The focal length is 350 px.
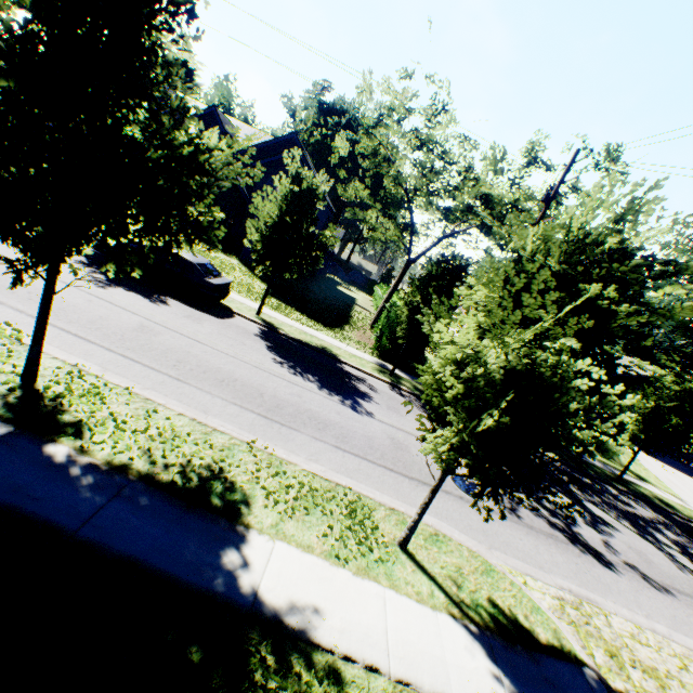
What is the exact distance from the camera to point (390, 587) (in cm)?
518

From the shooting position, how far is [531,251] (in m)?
5.10

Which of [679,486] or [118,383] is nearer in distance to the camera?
[118,383]

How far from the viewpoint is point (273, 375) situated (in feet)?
36.0

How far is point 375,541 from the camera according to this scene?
19.4ft

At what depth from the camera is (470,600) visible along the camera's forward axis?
5.64 meters

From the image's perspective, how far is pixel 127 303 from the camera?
1119 centimetres

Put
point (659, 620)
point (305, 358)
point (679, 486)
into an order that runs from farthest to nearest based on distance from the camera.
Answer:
point (679, 486), point (305, 358), point (659, 620)

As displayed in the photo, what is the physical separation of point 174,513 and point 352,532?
9.28 ft

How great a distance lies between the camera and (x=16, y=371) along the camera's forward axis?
5.98 meters

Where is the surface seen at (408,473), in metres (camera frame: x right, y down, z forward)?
(1.59, 3.26, 8.88)

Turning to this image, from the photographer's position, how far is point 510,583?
6.46m

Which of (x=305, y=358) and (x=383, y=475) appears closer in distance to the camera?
(x=383, y=475)

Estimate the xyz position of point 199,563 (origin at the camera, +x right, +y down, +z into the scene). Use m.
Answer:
(-1.81, 2.68, 4.27)

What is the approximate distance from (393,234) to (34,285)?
18.4 m

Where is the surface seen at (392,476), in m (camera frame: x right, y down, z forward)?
(1.11, 3.16, 8.38)

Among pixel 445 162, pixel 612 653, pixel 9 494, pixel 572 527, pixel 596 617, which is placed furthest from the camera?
pixel 445 162

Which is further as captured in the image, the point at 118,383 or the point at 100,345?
the point at 100,345

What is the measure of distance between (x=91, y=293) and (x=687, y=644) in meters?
17.2

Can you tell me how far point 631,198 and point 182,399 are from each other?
27.4 feet

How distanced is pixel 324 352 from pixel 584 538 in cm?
1098

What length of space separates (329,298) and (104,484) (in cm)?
2560

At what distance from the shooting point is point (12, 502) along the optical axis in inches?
157
